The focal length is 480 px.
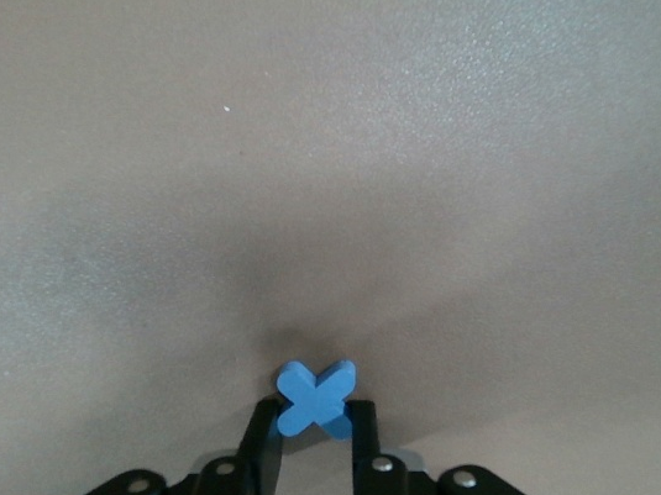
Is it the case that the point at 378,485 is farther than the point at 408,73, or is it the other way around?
the point at 408,73

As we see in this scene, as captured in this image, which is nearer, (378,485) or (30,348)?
(378,485)

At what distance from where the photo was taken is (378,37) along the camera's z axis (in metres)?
0.138

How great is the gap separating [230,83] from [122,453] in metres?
0.127

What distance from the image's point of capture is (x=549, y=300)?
0.150 m

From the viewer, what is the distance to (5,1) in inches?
5.46

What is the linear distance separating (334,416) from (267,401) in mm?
22

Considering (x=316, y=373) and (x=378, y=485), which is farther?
(x=316, y=373)

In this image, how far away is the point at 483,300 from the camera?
0.492 ft

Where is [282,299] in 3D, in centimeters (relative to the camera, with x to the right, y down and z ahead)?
(-1.5, 1.6, 15.2)

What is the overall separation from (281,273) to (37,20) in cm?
10.1

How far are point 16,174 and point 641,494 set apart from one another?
231mm

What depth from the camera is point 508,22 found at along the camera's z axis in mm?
136

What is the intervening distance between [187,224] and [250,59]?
0.052 meters

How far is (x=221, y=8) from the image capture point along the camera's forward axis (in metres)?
0.138

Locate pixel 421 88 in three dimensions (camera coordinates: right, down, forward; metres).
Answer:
(0.027, -0.047, 0.140)

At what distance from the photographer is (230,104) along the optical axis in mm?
142

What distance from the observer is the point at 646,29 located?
13.6 cm

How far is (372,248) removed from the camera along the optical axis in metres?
0.148

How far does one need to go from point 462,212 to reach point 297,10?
77 millimetres

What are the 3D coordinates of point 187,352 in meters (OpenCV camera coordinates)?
(-0.046, 0.034, 0.156)
